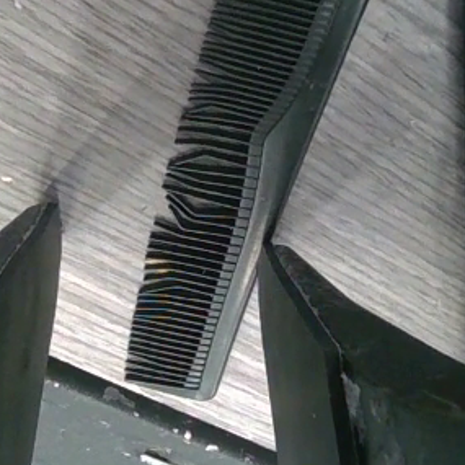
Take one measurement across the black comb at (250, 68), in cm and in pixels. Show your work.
Real span ≈ 2.4 cm
Opposite edges: (201, 50), (327, 97)
Span in pixels = sqrt((327 - 201)^2 + (97 - 50)^2) = 134 px
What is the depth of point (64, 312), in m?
0.171
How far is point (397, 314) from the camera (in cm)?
16.8
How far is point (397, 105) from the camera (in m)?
0.130
